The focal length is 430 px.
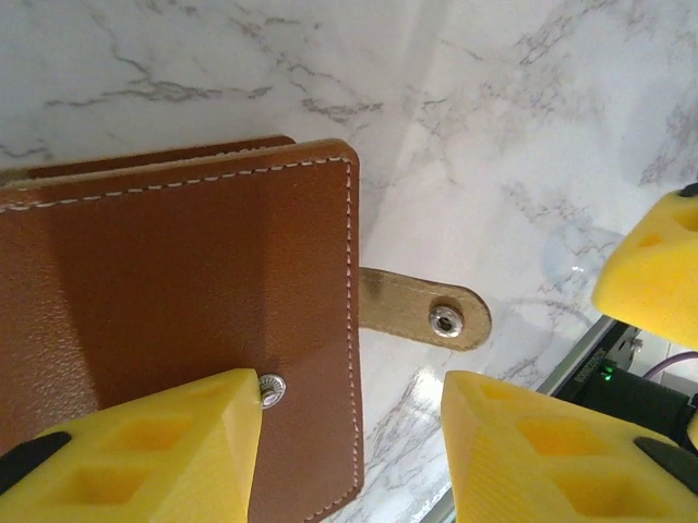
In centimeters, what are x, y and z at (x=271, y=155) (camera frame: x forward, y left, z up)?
(7.7, 1.4, 1.9)

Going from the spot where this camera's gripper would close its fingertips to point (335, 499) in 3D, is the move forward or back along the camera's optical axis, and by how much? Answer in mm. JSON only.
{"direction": "forward", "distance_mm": 25}

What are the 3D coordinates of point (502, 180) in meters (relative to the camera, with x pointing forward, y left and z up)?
(0.188, -0.068, 0.035)

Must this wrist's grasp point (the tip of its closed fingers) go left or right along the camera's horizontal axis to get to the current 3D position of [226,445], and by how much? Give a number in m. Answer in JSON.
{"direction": "left", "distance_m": 0.021}

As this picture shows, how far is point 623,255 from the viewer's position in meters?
0.108

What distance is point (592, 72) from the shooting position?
22.0 centimetres

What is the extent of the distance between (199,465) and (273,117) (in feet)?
0.266

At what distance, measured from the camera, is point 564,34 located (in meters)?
0.192

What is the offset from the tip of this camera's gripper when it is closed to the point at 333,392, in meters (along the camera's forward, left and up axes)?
(0.010, 0.005, -0.003)

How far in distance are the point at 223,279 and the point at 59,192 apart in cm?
3.0

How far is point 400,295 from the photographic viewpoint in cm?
11.4

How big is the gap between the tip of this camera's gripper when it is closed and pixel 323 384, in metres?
0.010

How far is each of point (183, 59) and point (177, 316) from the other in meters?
0.055

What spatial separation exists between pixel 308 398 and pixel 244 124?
6.8 centimetres

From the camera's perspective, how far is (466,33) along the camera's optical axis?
14.8cm

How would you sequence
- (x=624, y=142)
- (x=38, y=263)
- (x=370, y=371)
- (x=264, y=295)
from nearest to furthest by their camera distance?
1. (x=38, y=263)
2. (x=264, y=295)
3. (x=370, y=371)
4. (x=624, y=142)

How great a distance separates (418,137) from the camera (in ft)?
0.476

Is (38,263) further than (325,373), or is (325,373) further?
(325,373)

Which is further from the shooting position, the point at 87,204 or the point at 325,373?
the point at 325,373

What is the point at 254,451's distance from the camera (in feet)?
0.299

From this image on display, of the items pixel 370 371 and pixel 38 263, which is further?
pixel 370 371

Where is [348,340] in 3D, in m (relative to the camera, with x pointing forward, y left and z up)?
(0.102, 0.000, -0.019)

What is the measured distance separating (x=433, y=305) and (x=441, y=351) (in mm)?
88

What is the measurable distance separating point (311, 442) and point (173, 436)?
0.146 feet

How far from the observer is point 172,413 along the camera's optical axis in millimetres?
72

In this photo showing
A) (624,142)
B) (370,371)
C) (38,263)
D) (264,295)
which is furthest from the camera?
(624,142)

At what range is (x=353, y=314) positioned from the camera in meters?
0.100
